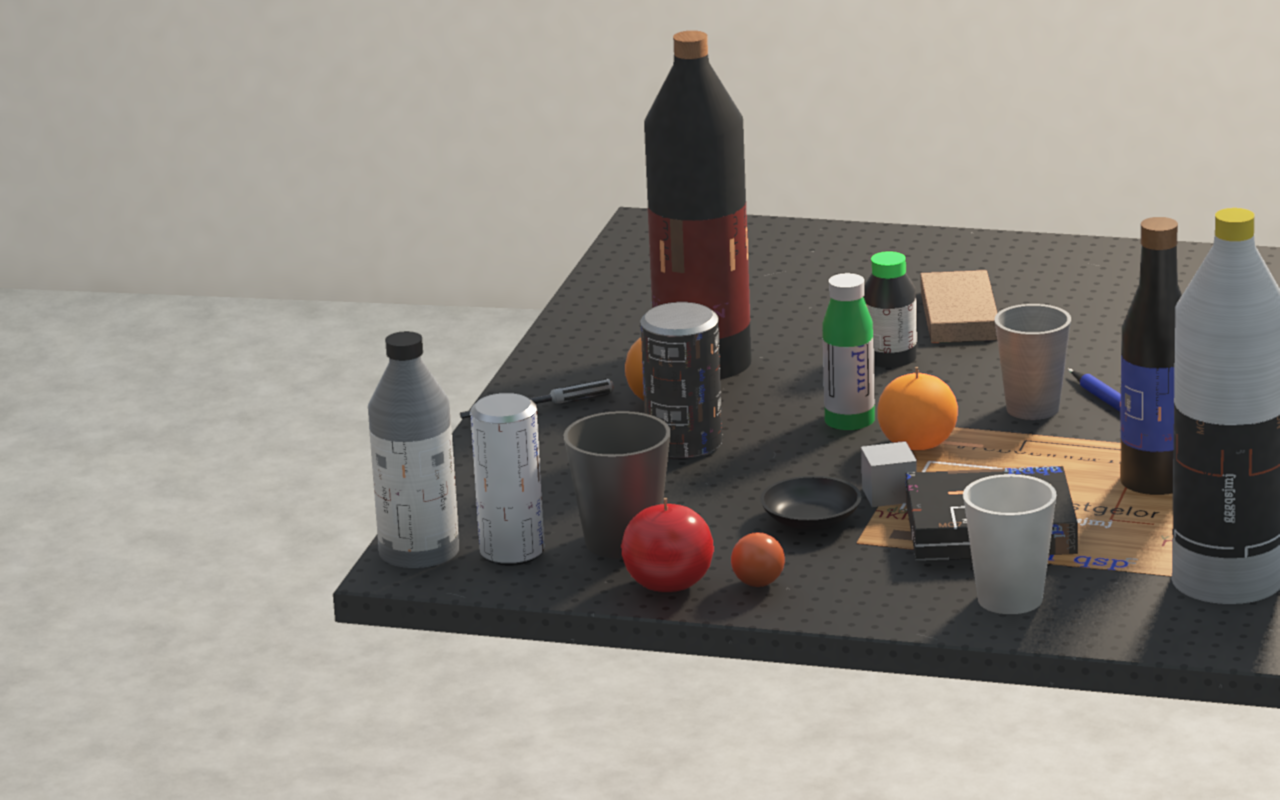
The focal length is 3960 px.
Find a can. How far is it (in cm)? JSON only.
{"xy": [683, 376], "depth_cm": 335.8}
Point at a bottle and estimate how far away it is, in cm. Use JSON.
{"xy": [1150, 364], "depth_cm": 324.4}
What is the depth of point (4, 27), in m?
5.957
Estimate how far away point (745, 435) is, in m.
3.435
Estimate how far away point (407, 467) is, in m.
3.190
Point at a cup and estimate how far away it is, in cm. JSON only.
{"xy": [616, 473], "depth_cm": 318.4}
